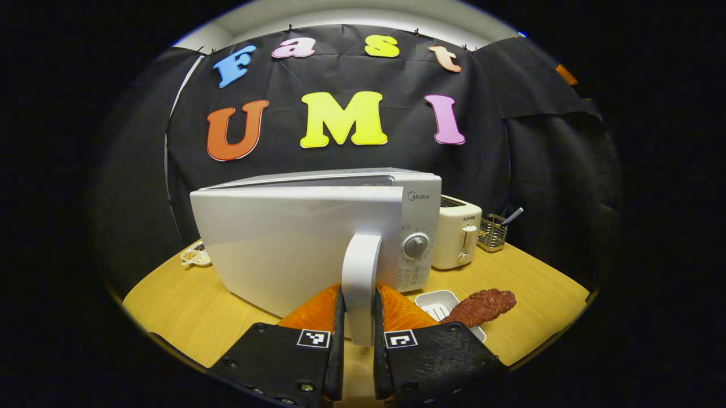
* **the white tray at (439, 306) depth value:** 24.7 cm
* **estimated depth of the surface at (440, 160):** 68.1 cm
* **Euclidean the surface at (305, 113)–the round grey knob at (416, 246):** 67.0 cm
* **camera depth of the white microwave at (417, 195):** 22.7 cm
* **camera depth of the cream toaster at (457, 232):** 32.5 cm
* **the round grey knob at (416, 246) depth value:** 24.9 cm
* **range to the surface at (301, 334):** 6.4 cm
